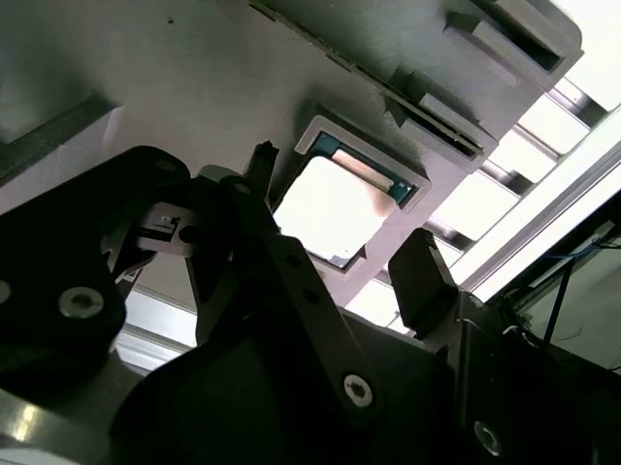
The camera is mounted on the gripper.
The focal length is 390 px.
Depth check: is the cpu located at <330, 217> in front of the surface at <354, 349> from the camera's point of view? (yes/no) no
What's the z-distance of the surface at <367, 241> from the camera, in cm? The surface at <367, 241> sits about 17.4cm away.
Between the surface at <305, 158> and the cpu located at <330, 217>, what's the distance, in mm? I get 28mm.
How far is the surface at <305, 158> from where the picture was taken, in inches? Roughly 6.1in.
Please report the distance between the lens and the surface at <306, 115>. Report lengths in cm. Looks like 15.6cm.
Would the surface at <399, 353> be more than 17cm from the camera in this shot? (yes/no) no
